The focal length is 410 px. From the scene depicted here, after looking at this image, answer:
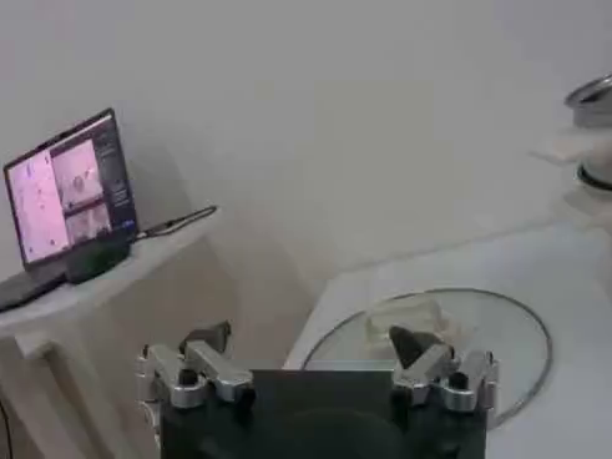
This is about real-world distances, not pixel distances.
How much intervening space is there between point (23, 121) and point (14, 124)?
0.101 ft

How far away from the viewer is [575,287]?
502mm

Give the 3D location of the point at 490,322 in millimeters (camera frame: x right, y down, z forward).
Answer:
(221, 111, 499)

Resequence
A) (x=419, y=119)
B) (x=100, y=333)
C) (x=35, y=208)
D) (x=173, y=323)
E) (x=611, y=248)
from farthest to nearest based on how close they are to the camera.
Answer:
(x=100, y=333) > (x=173, y=323) > (x=35, y=208) > (x=419, y=119) > (x=611, y=248)

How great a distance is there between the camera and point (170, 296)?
101.2 cm

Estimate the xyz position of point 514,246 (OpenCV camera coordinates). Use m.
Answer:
(0.329, 0.027, 0.659)

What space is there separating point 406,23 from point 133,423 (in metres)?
1.28

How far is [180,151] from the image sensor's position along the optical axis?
870 millimetres

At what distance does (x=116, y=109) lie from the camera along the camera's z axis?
885mm

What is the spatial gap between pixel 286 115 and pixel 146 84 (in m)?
0.32

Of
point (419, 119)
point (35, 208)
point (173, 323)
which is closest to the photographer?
point (419, 119)

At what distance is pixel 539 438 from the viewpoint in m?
0.34

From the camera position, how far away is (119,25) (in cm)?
82.1

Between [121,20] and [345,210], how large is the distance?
0.59 meters

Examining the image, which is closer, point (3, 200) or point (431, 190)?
point (431, 190)

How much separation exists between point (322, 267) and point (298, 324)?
0.514 feet

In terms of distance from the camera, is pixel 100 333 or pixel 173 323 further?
pixel 100 333

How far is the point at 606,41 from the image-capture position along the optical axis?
0.59m

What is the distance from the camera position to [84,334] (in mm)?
1163

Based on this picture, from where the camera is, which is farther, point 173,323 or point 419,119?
point 173,323

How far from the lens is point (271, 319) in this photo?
3.089 feet

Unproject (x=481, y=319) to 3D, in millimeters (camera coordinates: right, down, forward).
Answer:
(216, 111, 511)

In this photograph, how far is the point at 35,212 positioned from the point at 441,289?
0.84 meters
